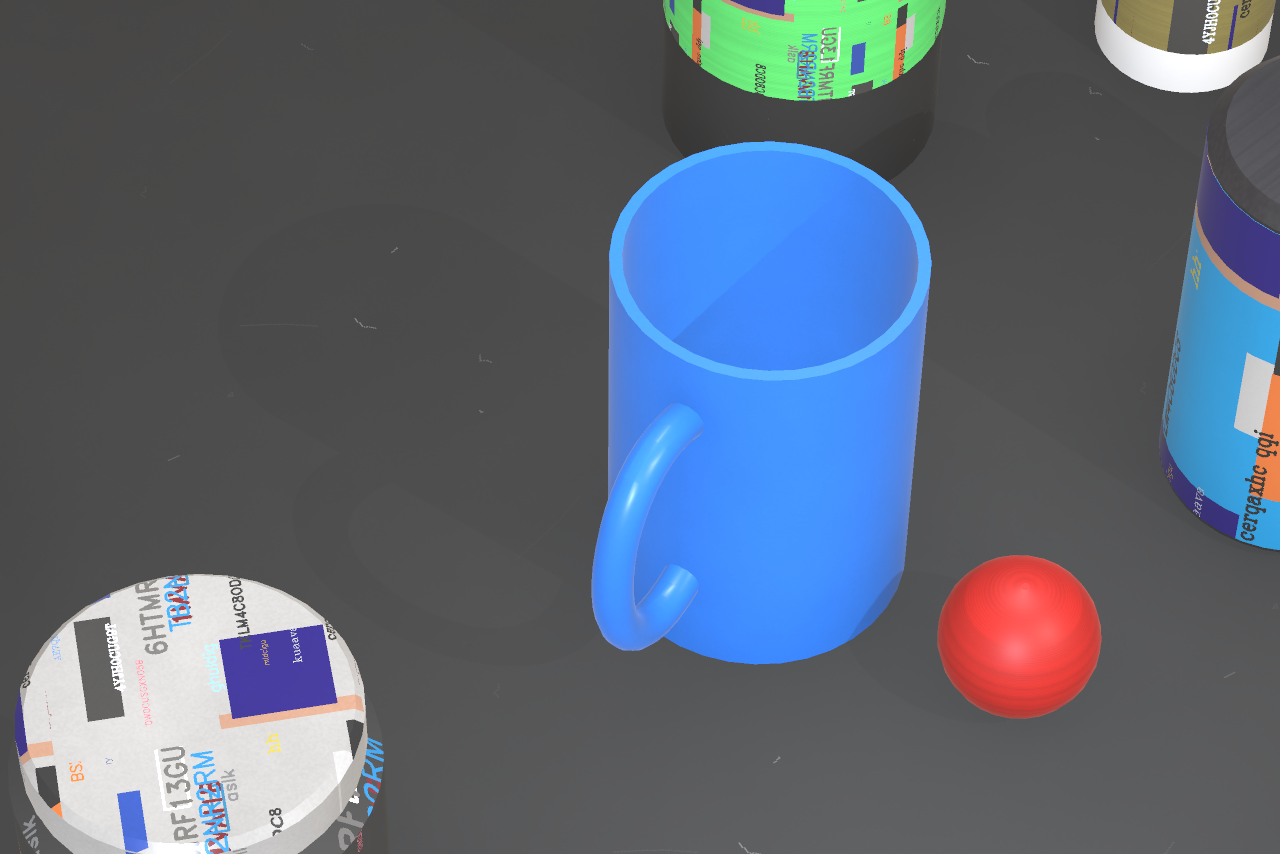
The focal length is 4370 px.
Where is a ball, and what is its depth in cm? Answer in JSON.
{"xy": [1019, 636], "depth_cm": 104.5}
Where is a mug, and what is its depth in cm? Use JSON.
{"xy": [753, 450], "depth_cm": 102.0}
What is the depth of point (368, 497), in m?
1.117
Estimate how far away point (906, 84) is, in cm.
116.4
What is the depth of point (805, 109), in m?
1.156
